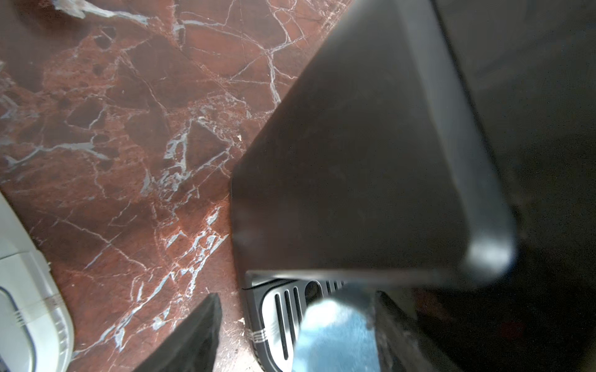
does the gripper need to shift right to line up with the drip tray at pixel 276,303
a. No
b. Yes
a.
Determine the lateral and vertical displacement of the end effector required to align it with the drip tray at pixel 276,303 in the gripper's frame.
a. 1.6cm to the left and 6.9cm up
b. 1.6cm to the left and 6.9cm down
b.
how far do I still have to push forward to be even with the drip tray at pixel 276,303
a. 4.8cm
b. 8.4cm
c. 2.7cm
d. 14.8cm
a.
